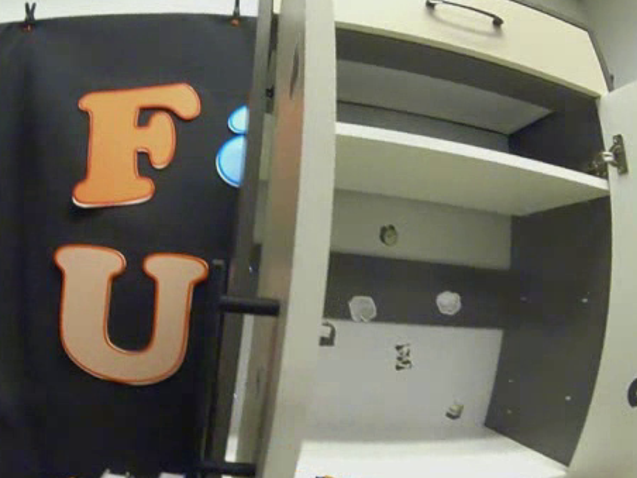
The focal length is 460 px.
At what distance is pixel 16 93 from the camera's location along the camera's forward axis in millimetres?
651

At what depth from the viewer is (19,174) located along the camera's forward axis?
25.04 inches

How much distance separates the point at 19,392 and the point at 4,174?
0.442 m

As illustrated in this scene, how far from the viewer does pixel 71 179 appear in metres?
0.641

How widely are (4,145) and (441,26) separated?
0.722 m

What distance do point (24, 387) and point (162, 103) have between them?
594 millimetres

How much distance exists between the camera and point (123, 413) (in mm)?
612

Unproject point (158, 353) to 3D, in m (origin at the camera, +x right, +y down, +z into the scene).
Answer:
(-0.238, 0.198, 0.631)

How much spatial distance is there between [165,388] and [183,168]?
15.20 inches

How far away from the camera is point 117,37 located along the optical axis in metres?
0.672

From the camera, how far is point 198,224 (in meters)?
0.648

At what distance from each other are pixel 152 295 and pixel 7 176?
359 mm

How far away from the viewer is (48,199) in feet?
2.083

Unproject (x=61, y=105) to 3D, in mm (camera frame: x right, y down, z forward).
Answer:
(-424, -274, 651)

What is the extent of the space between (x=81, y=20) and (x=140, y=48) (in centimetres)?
16.3

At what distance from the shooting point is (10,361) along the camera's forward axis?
603mm

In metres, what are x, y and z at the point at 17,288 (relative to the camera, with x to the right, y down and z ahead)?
(-0.490, 0.089, 0.617)

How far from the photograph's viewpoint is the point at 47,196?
63.5 cm
